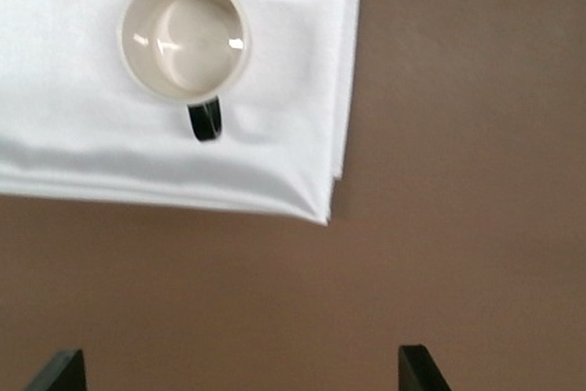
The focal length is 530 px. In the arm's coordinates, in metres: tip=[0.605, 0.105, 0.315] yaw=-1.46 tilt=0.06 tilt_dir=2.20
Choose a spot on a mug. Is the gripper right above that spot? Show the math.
Mug: pixel (184, 39)
Going straight down, the gripper lands at: (280, 179)
Error right in the picture: about -0.083 m
Error up in the picture: about 0.122 m
Picture right, in the arm's axes = (cos(yaw), sin(yaw)) = (cos(-1.46), sin(-1.46)) = (0.111, -0.994)
Picture up, in the arm's axes = (-sin(yaw), cos(yaw)) = (0.994, 0.111)
Move = error right * picture right + error up * picture up = -0.083 * (0.111, -0.994) + 0.122 * (0.994, 0.111) = (0.112, 0.096) m
New position = tip + move = (0.605, 0.105) + (0.112, 0.096) = (0.717, 0.201) m
Length of the move = sqrt(0.112^2 + 0.096^2) = 0.148 m
Lined up (within 0.02 m)? 0.148 >= 0.02, so no
